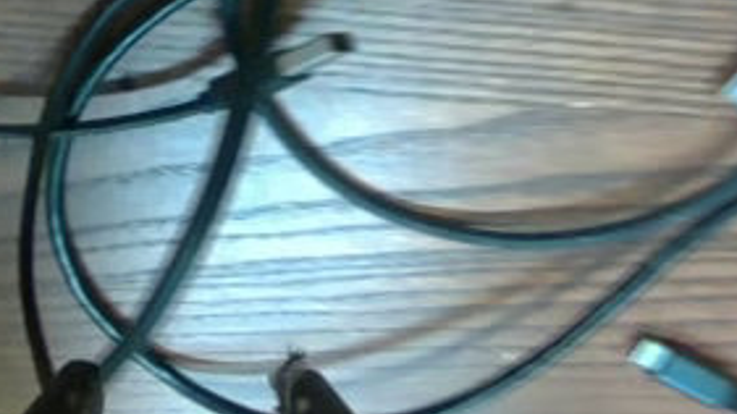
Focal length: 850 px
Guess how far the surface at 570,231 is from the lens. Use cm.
23.1 cm
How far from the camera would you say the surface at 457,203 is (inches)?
8.7 in
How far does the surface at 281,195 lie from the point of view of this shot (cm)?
21.4 cm
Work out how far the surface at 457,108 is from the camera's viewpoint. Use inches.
8.1 in
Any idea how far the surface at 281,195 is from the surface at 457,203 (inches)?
1.7 in
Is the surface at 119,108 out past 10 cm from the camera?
Yes
